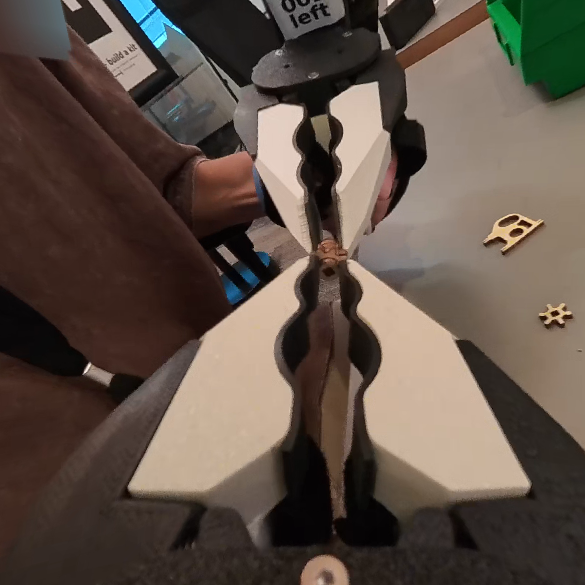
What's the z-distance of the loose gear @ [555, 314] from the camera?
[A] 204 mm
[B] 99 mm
A
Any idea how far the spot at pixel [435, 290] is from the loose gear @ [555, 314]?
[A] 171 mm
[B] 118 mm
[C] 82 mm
C
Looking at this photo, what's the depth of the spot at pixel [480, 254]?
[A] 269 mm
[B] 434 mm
A
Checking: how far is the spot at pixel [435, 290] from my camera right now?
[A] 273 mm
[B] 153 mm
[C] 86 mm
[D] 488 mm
A
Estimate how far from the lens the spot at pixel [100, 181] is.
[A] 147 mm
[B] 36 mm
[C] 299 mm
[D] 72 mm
C
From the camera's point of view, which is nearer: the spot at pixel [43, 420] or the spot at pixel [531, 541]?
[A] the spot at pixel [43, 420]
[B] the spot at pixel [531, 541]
B
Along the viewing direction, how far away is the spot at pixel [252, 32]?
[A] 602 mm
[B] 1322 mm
B
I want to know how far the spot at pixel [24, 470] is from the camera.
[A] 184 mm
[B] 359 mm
A
